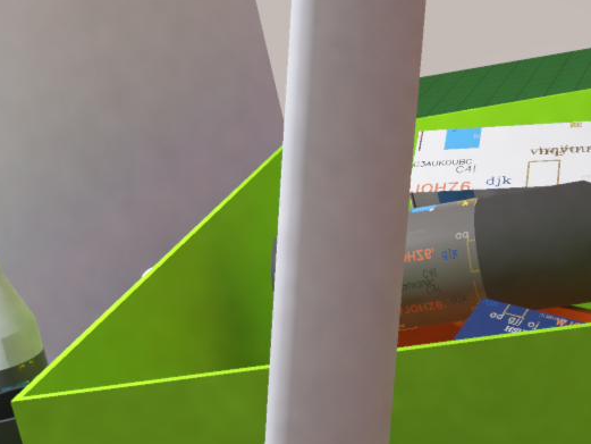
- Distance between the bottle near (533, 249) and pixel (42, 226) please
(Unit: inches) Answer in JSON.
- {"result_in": 36.2}
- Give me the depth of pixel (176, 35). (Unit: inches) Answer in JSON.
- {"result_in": 91.9}
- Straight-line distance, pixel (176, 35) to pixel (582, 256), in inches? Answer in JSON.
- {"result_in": 53.1}
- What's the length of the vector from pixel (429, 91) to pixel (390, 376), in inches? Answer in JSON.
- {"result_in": 72.5}
